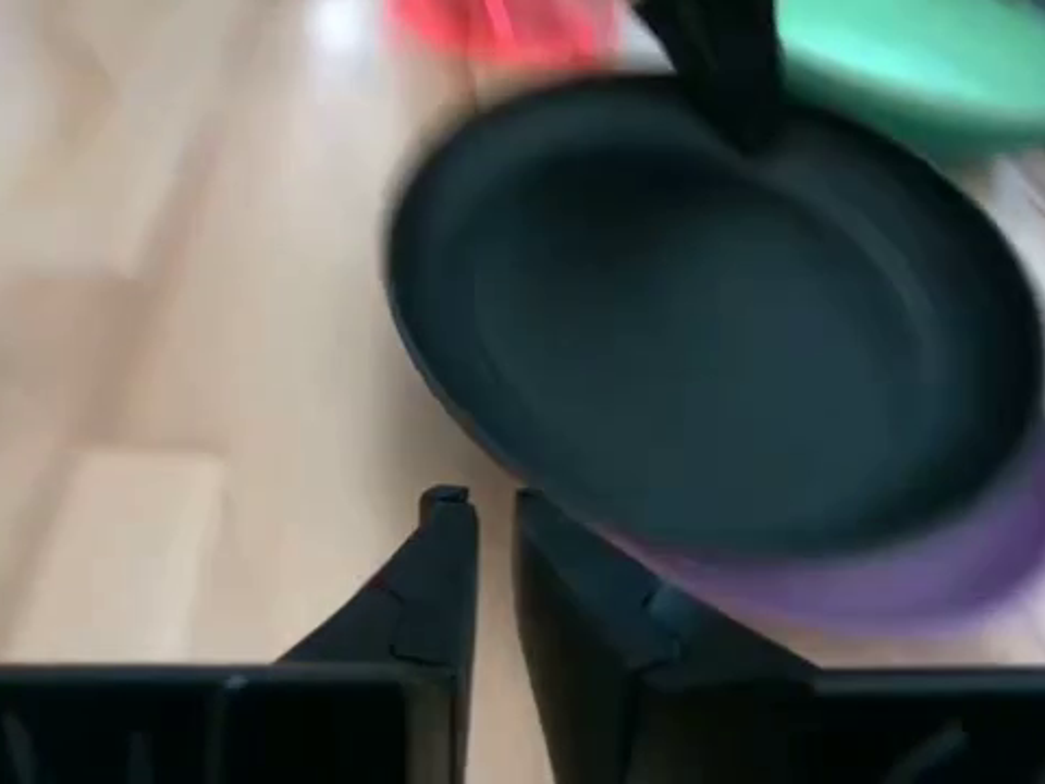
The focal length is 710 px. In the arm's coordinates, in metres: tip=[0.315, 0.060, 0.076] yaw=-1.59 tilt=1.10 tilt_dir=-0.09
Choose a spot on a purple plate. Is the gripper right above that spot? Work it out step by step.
Purple plate: pixel (926, 586)
Spot straight below the gripper: (429, 712)
Gap right in the image ≈ 0.138 m
Gap up in the image ≈ 0.034 m
Image right, in the arm's axes = (cos(yaw), sin(yaw)) = (cos(-1.59), sin(-1.59)) = (-0.019, -1.000)
Image up, in the arm's axes = (-sin(yaw), cos(yaw)) = (1.000, -0.019)
Move = gap right × image right + gap up × image up = 0.138 × (-0.019, -1.000) + 0.034 × (1.000, -0.019) = (0.031, -0.139) m
Goal = tip + move = (0.315, 0.060) + (0.031, -0.139) = (0.346, -0.079) m
Distance to move = √(0.031² + (-0.139)²) = 0.142 m
Lined up (within 0.02 m)? 0.142 ≥ 0.02, so no
